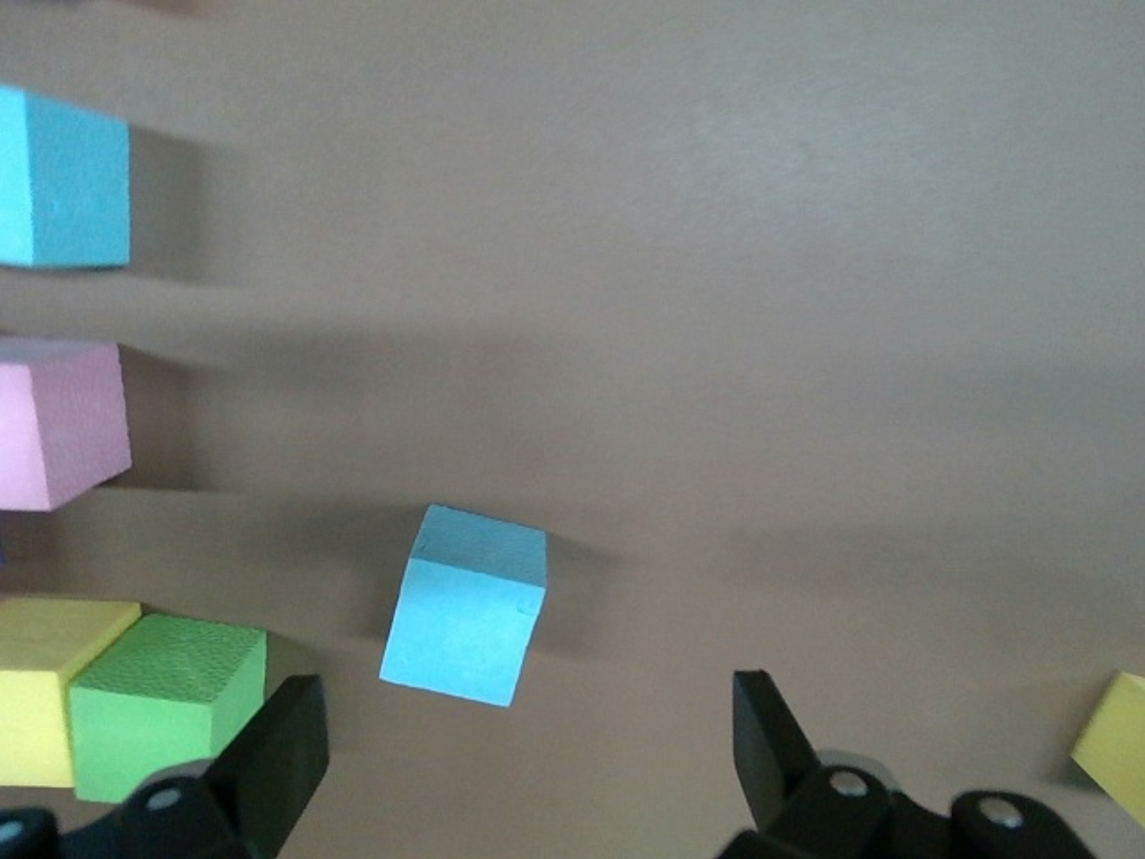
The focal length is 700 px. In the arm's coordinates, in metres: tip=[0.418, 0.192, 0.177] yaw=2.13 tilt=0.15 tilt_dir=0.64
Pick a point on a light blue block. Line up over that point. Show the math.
Light blue block: at (474, 580)
Spot straight below the gripper: (545, 457)
Error right in the picture: about -0.029 m
Error up in the picture: about -0.036 m
Picture right, in the arm's axes = (cos(yaw), sin(yaw)) = (cos(2.13), sin(2.13)) = (-0.531, 0.848)
Picture up, in the arm's axes = (-sin(yaw), cos(yaw)) = (-0.848, -0.531)
Move = error right * picture right + error up * picture up = -0.029 * (-0.531, 0.848) + (-0.036) * (-0.848, -0.531) = (0.046, -0.005) m
Goal = tip + move = (0.418, 0.192) + (0.046, -0.005) = (0.464, 0.187) m
Length of the move = sqrt(0.046^2 + (-0.005)^2) = 0.046 m
Already lined up (within 0.02 m)? 0.046 >= 0.02, so no
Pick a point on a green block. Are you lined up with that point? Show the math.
Green block: at (172, 689)
Spot straight below the gripper: (545, 457)
Error right in the picture: about -0.166 m
Error up in the picture: about -0.088 m
Picture right, in the arm's axes = (cos(yaw), sin(yaw)) = (cos(2.13), sin(2.13)) = (-0.531, 0.848)
Picture up, in the arm's axes = (-sin(yaw), cos(yaw)) = (-0.848, -0.531)
Move = error right * picture right + error up * picture up = -0.166 * (-0.531, 0.848) + (-0.088) * (-0.848, -0.531) = (0.163, -0.094) m
Goal = tip + move = (0.418, 0.192) + (0.163, -0.094) = (0.581, 0.098) m
Length of the move = sqrt(0.163^2 + (-0.094)^2) = 0.188 m
Lined up (within 0.02 m)? 0.188 >= 0.02, so no
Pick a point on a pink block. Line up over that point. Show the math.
Pink block: at (65, 446)
Spot straight below the gripper: (545, 457)
Error right in the picture: about -0.195 m
Error up in the picture: about 0.023 m
Picture right, in the arm's axes = (cos(yaw), sin(yaw)) = (cos(2.13), sin(2.13)) = (-0.531, 0.848)
Picture up, in the arm's axes = (-sin(yaw), cos(yaw)) = (-0.848, -0.531)
Move = error right * picture right + error up * picture up = -0.195 * (-0.531, 0.848) + 0.023 * (-0.848, -0.531) = (0.084, -0.178) m
Goal = tip + move = (0.418, 0.192) + (0.084, -0.178) = (0.502, 0.014) m
Length of the move = sqrt(0.084^2 + (-0.178)^2) = 0.197 m
Already lined up (within 0.02 m)? 0.197 >= 0.02, so no
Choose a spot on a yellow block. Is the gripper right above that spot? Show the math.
Yellow block: at (1111, 747)
Spot straight below the gripper: (545, 457)
Error right in the picture: about 0.304 m
Error up in the picture: about -0.164 m
Picture right, in the arm's axes = (cos(yaw), sin(yaw)) = (cos(2.13), sin(2.13)) = (-0.531, 0.848)
Picture up, in the arm's axes = (-sin(yaw), cos(yaw)) = (-0.848, -0.531)
Move = error right * picture right + error up * picture up = 0.304 * (-0.531, 0.848) + (-0.164) * (-0.848, -0.531) = (-0.022, 0.345) m
Goal = tip + move = (0.418, 0.192) + (-0.022, 0.345) = (0.396, 0.537) m
Length of the move = sqrt((-0.022)^2 + 0.345^2) = 0.346 m
Lined up (within 0.02 m)? 0.346 >= 0.02, so no
